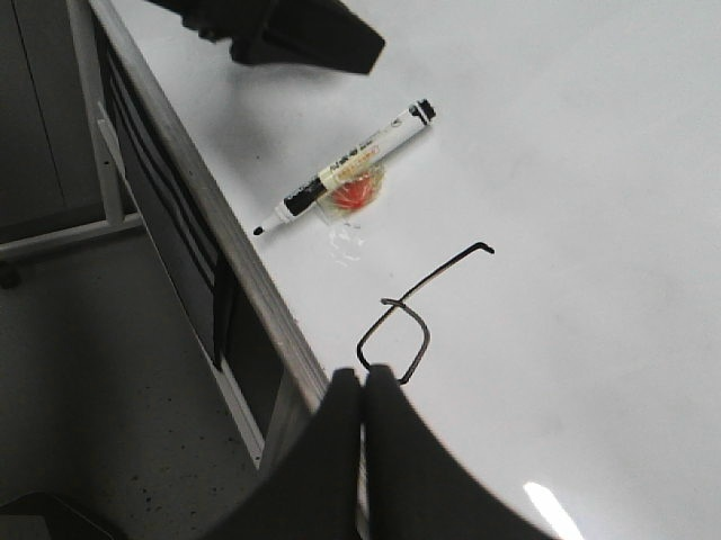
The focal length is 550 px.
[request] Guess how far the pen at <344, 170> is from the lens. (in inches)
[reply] ~13.9 inches
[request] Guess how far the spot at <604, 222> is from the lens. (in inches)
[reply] ~11.9 inches
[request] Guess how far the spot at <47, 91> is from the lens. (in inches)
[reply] ~40.3 inches
